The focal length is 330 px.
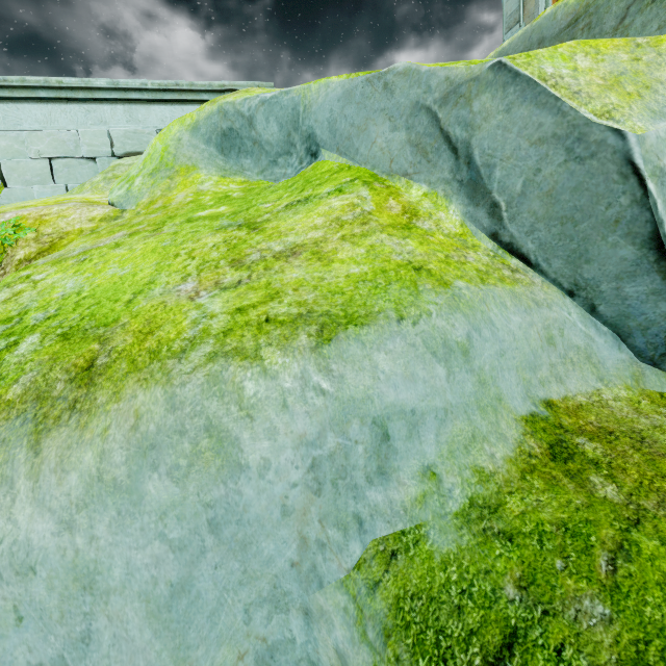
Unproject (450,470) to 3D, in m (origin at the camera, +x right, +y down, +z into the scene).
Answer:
(0.44, 0.52, 1.25)

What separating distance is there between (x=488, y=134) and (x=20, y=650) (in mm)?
2996

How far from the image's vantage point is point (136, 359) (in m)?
1.30

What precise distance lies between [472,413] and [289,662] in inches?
45.0

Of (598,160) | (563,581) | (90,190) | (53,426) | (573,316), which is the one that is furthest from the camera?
(90,190)

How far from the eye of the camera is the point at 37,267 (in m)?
2.42

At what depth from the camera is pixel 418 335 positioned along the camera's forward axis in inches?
51.7

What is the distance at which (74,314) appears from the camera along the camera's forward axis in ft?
5.54

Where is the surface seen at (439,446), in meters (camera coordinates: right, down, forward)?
(0.41, 0.43, 1.27)

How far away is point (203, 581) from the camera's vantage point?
43.9 inches

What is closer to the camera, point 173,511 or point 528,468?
point 173,511

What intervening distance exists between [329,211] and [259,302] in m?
1.05

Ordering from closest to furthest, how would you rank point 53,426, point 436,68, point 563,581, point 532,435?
point 563,581
point 53,426
point 532,435
point 436,68

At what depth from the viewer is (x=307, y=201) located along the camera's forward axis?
7.98ft

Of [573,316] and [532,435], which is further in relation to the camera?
[573,316]

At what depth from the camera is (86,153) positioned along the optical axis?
221 inches

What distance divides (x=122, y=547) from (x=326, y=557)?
2.19 feet

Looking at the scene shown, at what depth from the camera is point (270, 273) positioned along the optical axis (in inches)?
64.2

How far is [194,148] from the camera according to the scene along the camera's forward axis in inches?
158

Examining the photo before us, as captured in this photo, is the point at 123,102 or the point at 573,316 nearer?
the point at 573,316

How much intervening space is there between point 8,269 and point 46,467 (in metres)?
2.98

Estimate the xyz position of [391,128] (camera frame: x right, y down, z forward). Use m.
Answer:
(0.45, -1.55, 2.53)

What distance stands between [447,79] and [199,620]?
304 cm
